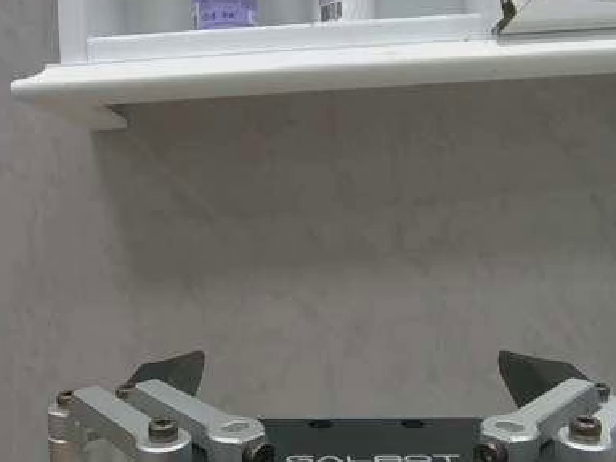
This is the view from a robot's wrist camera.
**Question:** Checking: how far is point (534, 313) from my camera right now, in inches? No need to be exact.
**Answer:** 20 in, roughly.

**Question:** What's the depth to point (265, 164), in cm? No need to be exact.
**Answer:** The camera is 50 cm from point (265, 164).

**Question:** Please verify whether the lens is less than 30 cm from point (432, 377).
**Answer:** Nope.

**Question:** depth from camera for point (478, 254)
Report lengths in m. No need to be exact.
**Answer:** About 0.50 m.

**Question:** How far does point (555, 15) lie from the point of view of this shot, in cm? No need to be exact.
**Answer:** 38 cm from the camera.

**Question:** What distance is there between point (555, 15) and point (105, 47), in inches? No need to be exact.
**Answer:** roughly 11 in

